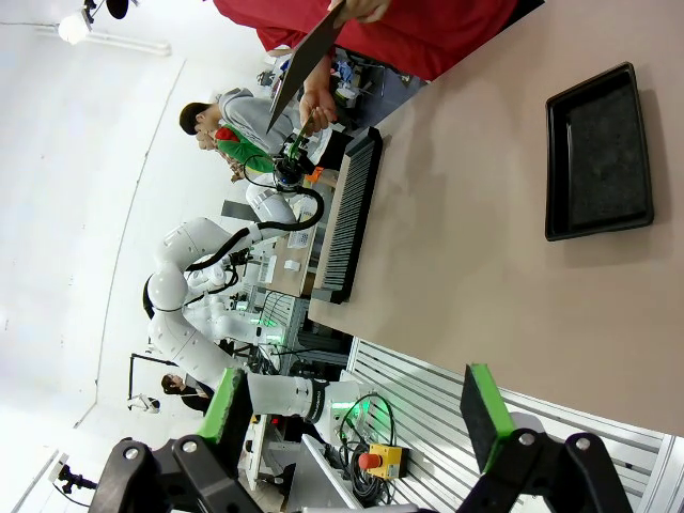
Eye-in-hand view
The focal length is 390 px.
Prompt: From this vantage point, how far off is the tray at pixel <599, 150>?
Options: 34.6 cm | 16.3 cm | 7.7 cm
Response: 34.6 cm

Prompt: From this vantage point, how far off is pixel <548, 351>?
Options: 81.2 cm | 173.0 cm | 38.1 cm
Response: 38.1 cm

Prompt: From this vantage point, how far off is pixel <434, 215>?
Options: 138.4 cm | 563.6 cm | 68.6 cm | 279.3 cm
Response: 68.6 cm

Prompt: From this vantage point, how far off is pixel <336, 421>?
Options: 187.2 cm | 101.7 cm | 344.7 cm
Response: 101.7 cm

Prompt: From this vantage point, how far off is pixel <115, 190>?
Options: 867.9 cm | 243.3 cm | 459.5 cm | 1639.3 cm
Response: 459.5 cm

